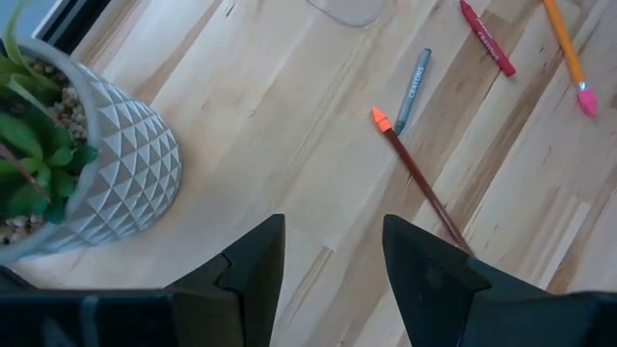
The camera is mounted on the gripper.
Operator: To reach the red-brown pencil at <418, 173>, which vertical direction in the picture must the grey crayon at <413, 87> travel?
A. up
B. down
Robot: B.
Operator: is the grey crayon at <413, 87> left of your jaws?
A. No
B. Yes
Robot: A.
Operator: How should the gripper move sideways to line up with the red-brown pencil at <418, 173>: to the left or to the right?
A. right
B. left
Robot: A.
